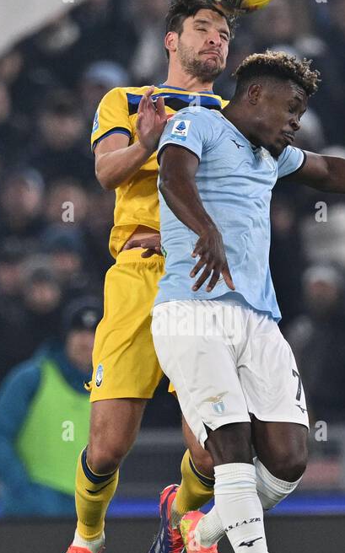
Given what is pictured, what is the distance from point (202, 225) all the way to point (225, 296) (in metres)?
0.51

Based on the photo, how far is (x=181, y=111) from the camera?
6.67m

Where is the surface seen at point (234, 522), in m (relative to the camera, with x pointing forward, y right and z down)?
(6.48, 0.23, 0.91)

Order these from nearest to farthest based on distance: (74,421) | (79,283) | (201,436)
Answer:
(201,436), (74,421), (79,283)

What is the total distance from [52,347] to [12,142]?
341 cm

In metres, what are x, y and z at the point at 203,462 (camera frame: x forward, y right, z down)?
(7.02, 0.12, 0.74)

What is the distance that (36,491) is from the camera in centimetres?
986

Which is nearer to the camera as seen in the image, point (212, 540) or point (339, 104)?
point (212, 540)

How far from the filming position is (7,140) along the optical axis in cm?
1386

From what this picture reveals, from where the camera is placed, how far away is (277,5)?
1384 cm

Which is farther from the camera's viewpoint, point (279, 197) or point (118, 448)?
point (279, 197)

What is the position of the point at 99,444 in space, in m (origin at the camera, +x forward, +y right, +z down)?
(7.17, -0.30, 0.69)

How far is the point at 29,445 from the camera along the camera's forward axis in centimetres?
986

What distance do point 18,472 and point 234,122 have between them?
3575 mm

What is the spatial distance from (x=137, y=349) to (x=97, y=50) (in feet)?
24.6

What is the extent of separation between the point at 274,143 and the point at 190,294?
2.26 feet

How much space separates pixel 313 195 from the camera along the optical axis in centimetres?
1309

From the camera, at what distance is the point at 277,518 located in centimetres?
932

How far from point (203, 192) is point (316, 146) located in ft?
22.0

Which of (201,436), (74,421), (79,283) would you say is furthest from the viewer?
(79,283)

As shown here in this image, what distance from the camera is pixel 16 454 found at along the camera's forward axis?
32.3ft

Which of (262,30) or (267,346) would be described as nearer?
(267,346)

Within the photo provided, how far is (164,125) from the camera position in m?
6.62
